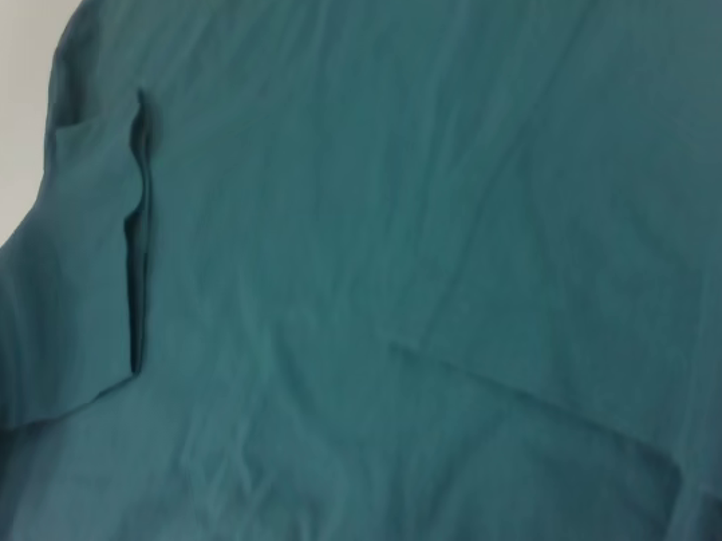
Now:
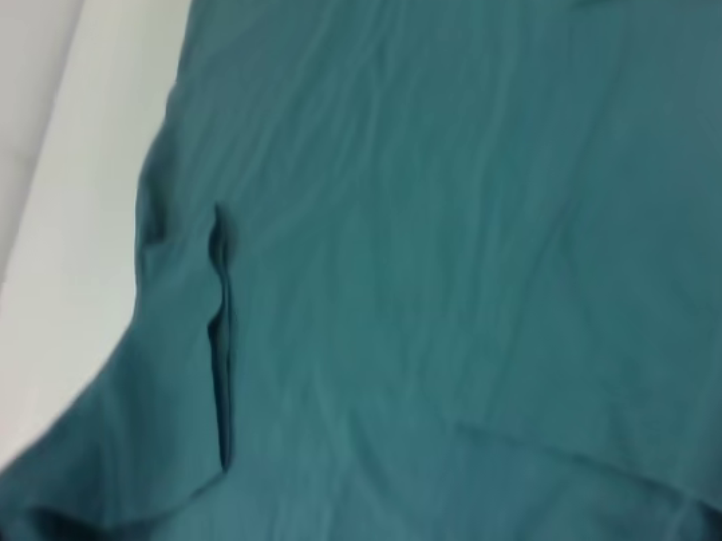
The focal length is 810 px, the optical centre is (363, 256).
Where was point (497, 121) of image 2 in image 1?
[461, 28]
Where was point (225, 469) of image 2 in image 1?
[135, 373]
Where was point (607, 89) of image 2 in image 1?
[585, 5]
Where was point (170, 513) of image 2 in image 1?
[71, 414]
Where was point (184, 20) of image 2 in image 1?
out of view
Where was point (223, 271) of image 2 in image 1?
[144, 163]
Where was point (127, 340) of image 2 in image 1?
[32, 228]
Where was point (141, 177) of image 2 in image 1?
[57, 53]
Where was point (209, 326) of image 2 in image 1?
[126, 221]
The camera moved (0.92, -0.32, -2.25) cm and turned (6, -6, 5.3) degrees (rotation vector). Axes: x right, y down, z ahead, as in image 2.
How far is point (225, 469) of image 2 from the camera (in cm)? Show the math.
In image 1: (135, 373)
Lens distortion: small
Without the rotation = (135, 373) rotated by (-6, 6, -5.3) degrees = (236, 474)
Parallax in x = 236 − 225 = 11 px
Pixels from centre = 236 − 363 = -127 px
Depth = (focal length × move right − pixels from centre × move ahead) / parallax = (810 × 0.92 − (-127) × (-2.25)) / 11 = (745.2 − 285.75) / 11 = 459.45 / 11 = 41.8 cm
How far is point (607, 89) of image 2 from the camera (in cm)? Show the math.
In image 1: (585, 5)
Lens distortion: small
Without the rotation = (585, 5) rotated by (-6, 6, -5.3) degrees = (651, 65)
Parallax in x = 651 − 607 = 44 px
Pixels from centre = 651 − 363 = 288 px
Depth = (focal length × move right − pixels from centre × move ahead) / parallax = (810 × 0.92 − 288 × (-2.25)) / 44 = (745.2 − (-648)) / 44 = 1393.2 / 44 = 31.7 cm
